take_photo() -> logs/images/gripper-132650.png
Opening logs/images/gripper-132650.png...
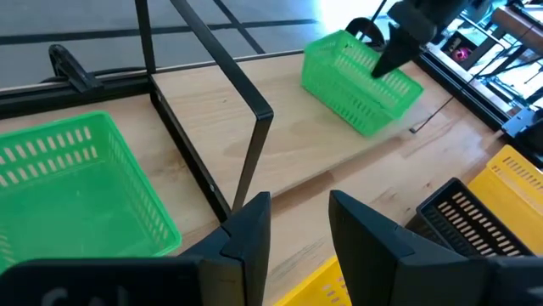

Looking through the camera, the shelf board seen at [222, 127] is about 0.314 m away.
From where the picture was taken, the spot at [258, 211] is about 0.084 m away.
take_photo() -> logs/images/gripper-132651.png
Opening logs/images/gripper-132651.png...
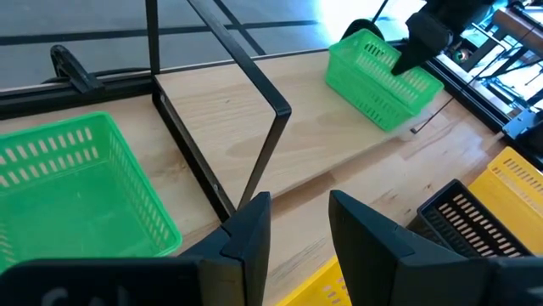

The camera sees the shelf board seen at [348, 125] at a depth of 0.385 m.
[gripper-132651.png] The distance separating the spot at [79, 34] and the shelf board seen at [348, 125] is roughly 1.836 m.
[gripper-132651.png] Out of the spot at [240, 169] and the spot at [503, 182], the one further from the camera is the spot at [503, 182].
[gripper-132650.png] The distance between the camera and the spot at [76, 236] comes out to 0.244 m.
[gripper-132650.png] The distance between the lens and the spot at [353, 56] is 0.404 m.
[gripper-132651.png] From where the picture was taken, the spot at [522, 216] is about 0.406 m away.
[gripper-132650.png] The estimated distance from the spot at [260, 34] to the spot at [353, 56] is 1.947 m.
